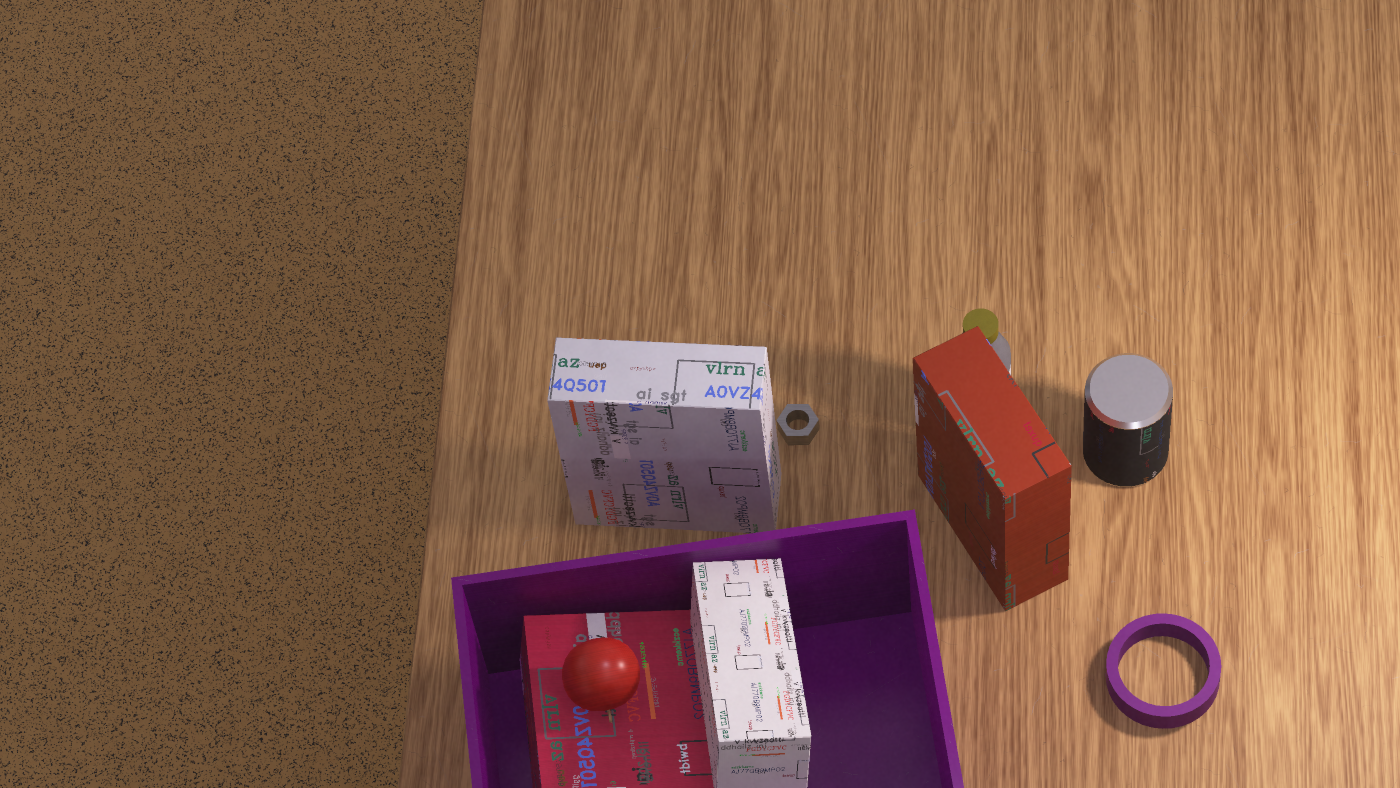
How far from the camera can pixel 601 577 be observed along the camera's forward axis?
288.7 centimetres

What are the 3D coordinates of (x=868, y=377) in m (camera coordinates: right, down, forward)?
(0.149, -0.015, 3.133)

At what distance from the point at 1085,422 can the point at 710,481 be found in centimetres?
32.4

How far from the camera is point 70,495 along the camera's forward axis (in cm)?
421.9

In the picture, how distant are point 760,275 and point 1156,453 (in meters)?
0.409

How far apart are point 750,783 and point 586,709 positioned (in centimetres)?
15.6

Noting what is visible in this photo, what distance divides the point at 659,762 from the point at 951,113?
29.69 inches

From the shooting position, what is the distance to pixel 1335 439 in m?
3.066

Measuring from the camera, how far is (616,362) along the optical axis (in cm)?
290.6

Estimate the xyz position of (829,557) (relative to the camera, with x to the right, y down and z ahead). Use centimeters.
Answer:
(10.6, 13.4, 290.7)

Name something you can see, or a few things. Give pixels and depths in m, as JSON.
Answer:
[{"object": "nut", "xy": [793, 415], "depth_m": 3.110}, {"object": "can", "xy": [1127, 419], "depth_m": 2.966}]

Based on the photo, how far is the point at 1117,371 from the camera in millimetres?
2990

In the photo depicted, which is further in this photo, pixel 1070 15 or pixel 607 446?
pixel 1070 15

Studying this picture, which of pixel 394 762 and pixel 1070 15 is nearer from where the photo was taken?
pixel 1070 15

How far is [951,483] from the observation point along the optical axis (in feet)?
9.771

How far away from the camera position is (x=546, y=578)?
2.877m

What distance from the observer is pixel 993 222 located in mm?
3204

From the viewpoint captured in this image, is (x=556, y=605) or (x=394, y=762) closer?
(x=556, y=605)
